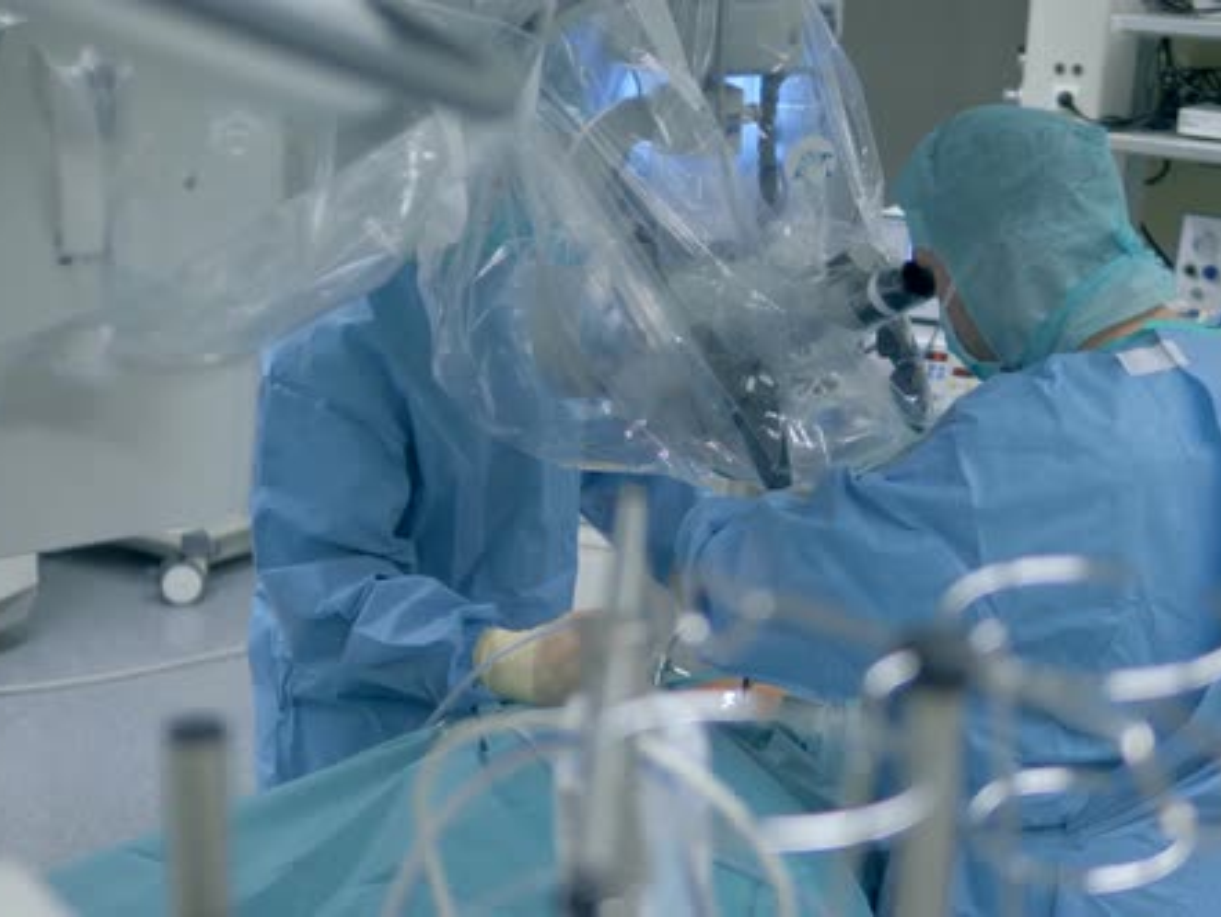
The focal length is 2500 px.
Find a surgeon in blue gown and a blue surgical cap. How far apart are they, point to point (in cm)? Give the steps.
Surgeon in blue gown: at (393, 545), depth ≈ 293.2 cm
Blue surgical cap: at (1031, 230), depth ≈ 269.4 cm
Offset in the image plane ≈ 78.9 cm
Depth offset = 293.2 - 269.4 = 23.8 cm
Distance = sqrt(offset in the image plane^2 + depth offset^2) = sqrt(78.9^2 + 23.8^2) = 82.4 cm
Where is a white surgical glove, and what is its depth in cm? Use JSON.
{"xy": [534, 661], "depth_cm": 271.1}
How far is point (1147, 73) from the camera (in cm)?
505.4
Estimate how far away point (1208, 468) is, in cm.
251.0
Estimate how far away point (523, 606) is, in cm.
305.3
